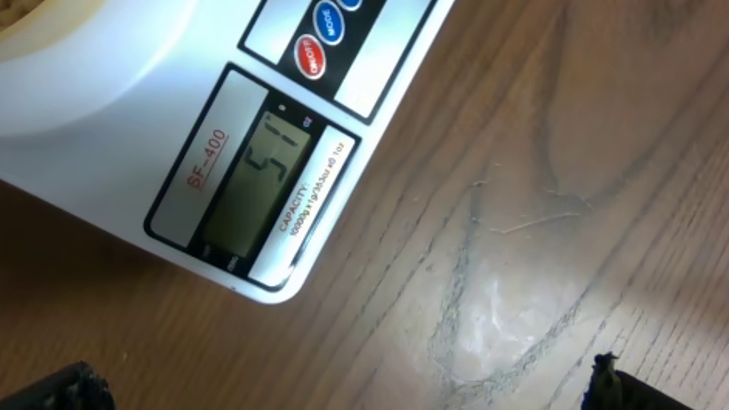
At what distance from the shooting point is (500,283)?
22.1 cm

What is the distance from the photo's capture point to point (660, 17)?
0.23 meters

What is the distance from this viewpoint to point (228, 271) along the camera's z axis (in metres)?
0.18

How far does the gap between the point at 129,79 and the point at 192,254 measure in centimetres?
6.3

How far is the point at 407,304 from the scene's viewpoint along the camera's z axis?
0.705ft

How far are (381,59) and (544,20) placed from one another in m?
0.08

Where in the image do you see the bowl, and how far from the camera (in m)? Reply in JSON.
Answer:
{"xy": [39, 27], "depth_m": 0.124}

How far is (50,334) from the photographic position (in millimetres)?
192

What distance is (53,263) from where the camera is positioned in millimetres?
191

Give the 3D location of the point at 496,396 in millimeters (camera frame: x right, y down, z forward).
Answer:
(59, 86, 223)

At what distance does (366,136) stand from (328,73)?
0.089 ft

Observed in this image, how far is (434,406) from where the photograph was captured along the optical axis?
0.22 meters

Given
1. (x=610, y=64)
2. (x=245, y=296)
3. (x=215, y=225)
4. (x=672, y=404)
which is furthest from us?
(x=610, y=64)

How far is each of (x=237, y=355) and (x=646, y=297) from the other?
18.5 centimetres

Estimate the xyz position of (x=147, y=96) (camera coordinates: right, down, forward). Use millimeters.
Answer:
(-74, -37, 170)

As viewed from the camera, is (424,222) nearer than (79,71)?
No

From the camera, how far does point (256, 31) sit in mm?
178

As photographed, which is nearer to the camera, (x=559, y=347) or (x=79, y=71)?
(x=79, y=71)
